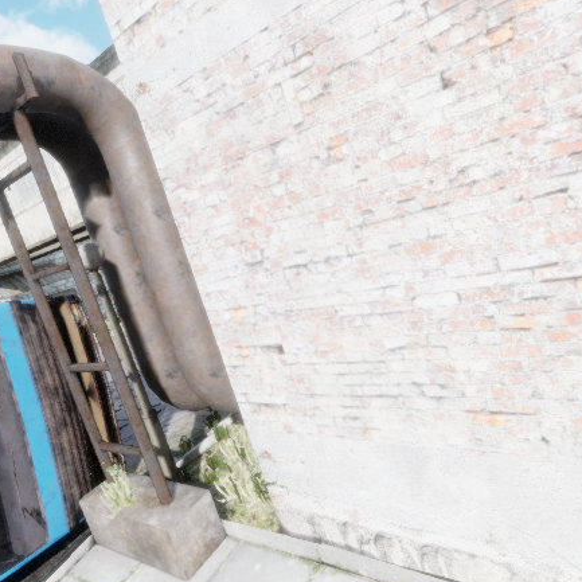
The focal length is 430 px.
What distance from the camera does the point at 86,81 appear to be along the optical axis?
426 centimetres

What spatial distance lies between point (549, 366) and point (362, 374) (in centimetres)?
128

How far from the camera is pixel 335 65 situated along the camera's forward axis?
2.69 m

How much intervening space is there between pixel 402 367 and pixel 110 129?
3834 mm

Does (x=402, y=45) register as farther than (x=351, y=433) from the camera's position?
No

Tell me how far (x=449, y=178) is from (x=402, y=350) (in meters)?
1.24

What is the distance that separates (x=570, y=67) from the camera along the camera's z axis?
2.06 m

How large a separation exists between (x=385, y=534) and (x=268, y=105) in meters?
3.64

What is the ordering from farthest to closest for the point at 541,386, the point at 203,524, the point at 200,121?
the point at 203,524, the point at 200,121, the point at 541,386

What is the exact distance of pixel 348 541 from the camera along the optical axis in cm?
408

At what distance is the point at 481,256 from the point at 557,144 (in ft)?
2.34

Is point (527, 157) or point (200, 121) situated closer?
point (527, 157)

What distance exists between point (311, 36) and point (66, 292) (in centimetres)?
2196

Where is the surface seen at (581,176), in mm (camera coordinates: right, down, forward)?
(1503, -595, 2191)

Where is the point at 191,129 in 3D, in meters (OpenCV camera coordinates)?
(-0.82, -1.34, 3.52)

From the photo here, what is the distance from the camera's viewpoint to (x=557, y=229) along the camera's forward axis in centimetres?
233

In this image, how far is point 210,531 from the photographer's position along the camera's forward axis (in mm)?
4640

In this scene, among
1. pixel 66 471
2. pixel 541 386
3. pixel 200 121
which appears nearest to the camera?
pixel 541 386

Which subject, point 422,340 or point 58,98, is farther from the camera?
point 58,98

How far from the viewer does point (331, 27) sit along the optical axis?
2.62 metres

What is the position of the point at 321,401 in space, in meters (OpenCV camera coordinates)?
(0.27, 0.93, 3.70)

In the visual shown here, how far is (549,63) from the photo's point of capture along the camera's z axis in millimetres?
2103

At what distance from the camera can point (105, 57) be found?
9410 millimetres
